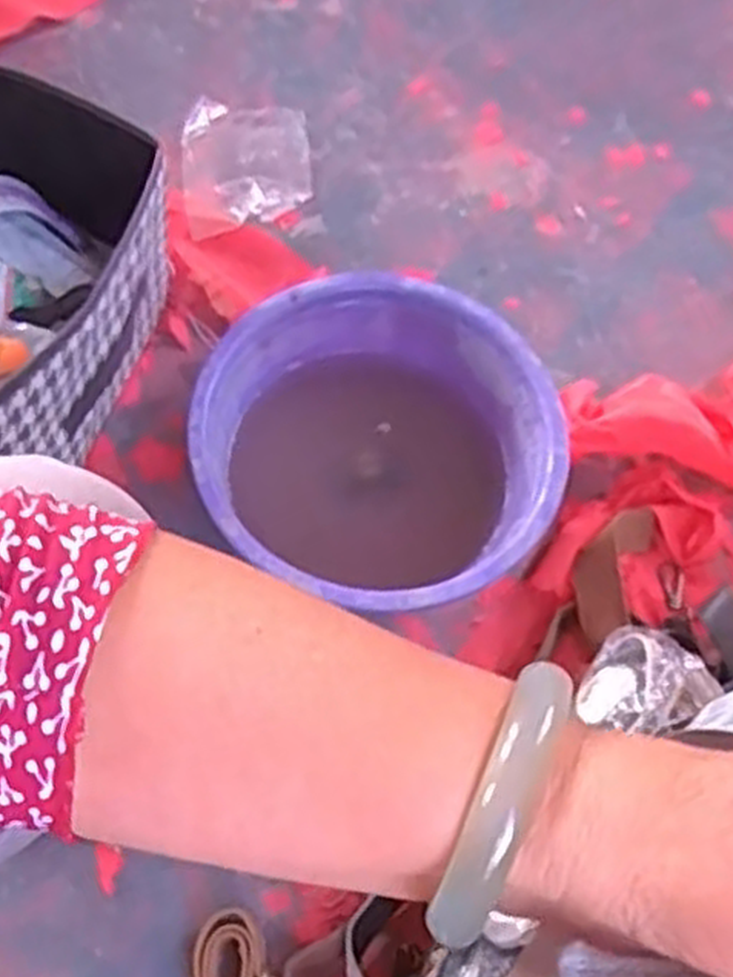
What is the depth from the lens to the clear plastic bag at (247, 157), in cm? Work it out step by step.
Opposite edges: (178, 165), (312, 165)
Real span across the view ≈ 13.2 cm
Apparent span = 312 − 178 = 134 px
Focal length ≈ 1010 px
Distance = focal length × real span / apparent span = 1010 × 13.2 / 134 = 99.5 cm
